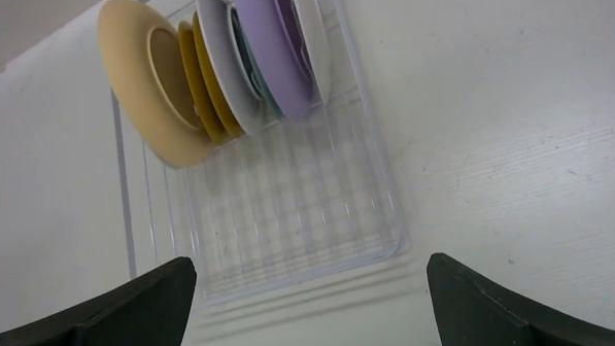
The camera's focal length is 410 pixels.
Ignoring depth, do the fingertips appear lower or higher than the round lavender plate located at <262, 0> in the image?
lower
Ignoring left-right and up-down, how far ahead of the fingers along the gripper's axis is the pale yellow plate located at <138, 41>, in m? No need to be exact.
0.31
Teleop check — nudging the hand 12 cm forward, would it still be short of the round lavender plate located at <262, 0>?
yes
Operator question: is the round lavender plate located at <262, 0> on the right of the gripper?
no
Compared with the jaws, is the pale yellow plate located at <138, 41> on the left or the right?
left
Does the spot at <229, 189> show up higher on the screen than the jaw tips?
yes
